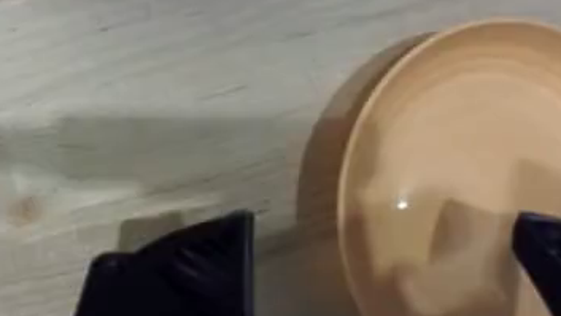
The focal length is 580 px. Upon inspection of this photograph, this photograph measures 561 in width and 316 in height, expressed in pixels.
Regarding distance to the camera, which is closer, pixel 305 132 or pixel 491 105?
pixel 305 132

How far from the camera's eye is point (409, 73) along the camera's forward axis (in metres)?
0.26

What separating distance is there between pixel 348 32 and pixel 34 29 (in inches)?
5.39

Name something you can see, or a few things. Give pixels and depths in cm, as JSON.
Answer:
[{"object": "plate", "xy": [499, 207], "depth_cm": 28.0}]

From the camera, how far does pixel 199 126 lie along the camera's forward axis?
248 mm

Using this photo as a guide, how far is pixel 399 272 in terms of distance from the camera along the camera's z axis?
0.859ft

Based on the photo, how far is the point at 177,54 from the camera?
249 millimetres

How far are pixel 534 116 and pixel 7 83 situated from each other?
241mm

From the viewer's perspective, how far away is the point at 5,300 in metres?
0.22

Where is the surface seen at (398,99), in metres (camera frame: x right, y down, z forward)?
(0.052, -0.026, 0.264)

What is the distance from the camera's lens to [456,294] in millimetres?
269

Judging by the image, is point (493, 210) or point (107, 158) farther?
point (493, 210)

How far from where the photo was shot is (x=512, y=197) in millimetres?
283

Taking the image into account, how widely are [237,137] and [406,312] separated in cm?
10.9

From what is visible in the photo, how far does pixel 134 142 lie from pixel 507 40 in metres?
0.18

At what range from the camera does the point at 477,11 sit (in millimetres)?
293

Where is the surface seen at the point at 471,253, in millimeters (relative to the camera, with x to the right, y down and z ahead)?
(89, 45, 273)

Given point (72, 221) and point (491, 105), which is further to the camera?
point (491, 105)
